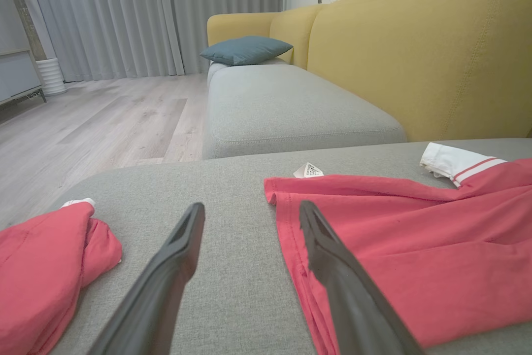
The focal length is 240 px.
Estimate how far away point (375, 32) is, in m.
0.816
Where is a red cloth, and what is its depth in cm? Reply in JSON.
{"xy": [13, 280], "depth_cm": 19.1}
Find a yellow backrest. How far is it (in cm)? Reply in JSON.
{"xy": [453, 62], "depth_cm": 54.3}
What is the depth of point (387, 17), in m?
0.756
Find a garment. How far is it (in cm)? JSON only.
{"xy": [459, 249], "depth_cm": 21.1}
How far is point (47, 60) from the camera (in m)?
2.463
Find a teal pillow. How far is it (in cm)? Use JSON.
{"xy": [245, 51], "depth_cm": 152.0}
